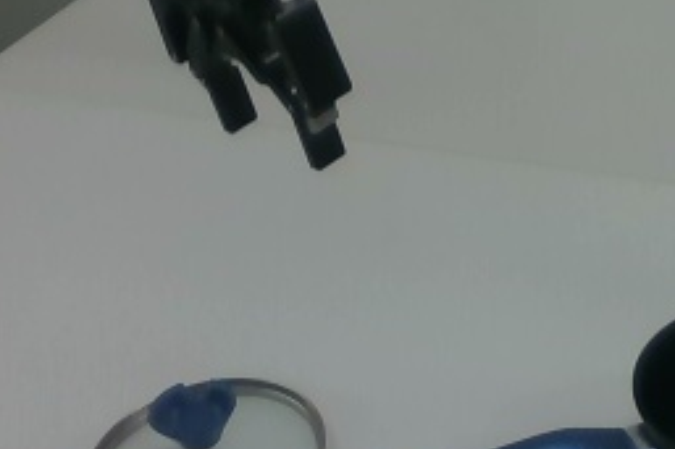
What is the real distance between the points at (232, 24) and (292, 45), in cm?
5.1
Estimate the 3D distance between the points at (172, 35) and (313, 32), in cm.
13.4
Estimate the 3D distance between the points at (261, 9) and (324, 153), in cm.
8.8
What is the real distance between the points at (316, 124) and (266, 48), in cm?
4.9
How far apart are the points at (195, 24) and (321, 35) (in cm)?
8.5
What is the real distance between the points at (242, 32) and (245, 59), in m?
0.01
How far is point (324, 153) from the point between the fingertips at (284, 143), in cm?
5.7
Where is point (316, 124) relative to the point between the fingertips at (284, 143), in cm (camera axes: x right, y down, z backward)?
2.3, -0.7, 5.9
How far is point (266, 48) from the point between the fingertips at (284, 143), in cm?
7.7
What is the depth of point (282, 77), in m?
0.86
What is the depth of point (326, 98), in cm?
84.7
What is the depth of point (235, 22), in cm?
86.0
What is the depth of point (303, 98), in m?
0.85
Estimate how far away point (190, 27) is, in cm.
88.7
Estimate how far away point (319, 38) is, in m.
0.84
